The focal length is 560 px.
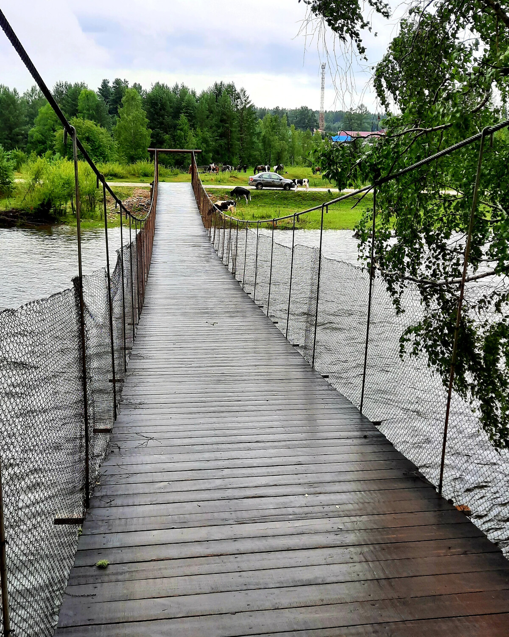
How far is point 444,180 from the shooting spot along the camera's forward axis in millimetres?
4215

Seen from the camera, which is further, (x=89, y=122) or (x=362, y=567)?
(x=89, y=122)

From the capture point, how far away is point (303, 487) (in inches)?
112

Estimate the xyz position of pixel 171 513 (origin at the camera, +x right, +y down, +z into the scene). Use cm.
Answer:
(-38, 90, 256)

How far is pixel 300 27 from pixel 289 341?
352cm

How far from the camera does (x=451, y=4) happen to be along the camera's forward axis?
3791 millimetres

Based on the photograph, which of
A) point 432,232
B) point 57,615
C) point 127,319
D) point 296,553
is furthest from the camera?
point 127,319

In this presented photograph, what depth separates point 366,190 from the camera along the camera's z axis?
12.2 ft

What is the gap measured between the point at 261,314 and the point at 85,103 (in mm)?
57948

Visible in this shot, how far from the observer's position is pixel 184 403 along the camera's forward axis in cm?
409

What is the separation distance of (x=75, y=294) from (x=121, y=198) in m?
25.1

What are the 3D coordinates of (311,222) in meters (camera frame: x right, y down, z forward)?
(2.84, -4.77, 27.66)

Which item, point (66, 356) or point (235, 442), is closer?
point (235, 442)

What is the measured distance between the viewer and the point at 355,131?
4.58 meters

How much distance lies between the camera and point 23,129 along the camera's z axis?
4409 centimetres

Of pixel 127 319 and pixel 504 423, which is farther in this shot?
pixel 127 319

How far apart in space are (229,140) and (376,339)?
50.4 metres

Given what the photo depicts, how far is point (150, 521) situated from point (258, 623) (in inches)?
30.8

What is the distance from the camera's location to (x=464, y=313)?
3.64 metres

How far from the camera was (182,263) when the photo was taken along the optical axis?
488 inches

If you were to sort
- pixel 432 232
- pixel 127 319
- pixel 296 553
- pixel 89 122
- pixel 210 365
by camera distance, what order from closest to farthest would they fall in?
pixel 296 553 → pixel 432 232 → pixel 210 365 → pixel 127 319 → pixel 89 122

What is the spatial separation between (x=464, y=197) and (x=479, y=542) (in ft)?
7.50

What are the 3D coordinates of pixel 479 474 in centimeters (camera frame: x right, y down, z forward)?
(206, 142, 508)
